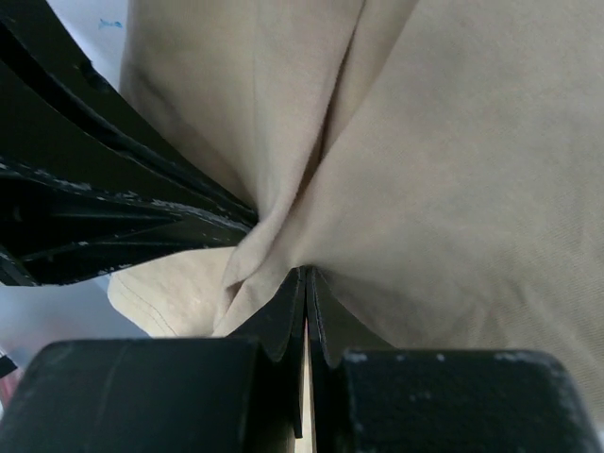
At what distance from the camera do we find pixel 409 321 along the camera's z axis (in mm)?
137

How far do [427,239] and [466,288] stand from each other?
0.070 feet

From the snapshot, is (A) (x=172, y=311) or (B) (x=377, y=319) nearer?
(B) (x=377, y=319)

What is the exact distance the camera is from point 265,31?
0.360 feet

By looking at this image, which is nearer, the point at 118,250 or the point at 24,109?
the point at 24,109

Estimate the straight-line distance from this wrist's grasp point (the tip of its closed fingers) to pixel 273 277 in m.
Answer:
0.013

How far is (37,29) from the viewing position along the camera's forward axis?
3.39 inches

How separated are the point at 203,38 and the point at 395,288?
113 millimetres

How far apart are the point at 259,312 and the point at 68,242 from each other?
7.0cm

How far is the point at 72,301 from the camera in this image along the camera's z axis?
1.043 ft

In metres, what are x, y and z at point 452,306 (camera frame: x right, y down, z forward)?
(0.048, 0.025, 0.125)

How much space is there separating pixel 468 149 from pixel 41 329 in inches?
18.14

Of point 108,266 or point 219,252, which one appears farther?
point 219,252

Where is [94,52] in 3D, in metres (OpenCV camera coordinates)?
(-0.100, -0.084, 0.171)

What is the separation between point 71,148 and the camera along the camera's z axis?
9.0 cm

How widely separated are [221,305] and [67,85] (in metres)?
0.108

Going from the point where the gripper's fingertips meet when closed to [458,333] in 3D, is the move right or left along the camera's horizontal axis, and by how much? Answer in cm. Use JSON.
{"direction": "right", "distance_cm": 5.3}

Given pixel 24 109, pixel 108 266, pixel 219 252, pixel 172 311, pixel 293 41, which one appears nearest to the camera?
pixel 24 109

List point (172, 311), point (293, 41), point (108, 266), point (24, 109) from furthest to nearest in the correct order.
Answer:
point (172, 311), point (108, 266), point (293, 41), point (24, 109)

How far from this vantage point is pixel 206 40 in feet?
0.432

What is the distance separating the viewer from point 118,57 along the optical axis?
6.47 inches

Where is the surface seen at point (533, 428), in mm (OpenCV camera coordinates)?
(18, 16, 29)

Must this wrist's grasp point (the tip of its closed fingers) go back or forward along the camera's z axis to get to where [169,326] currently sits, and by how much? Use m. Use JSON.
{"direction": "forward", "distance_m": 0.062}

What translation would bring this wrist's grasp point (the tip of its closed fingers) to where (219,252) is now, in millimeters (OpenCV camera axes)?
(-40, -9, 20)

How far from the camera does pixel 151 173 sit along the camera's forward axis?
113mm

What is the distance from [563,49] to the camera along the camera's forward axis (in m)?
0.081

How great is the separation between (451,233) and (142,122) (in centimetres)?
10.2
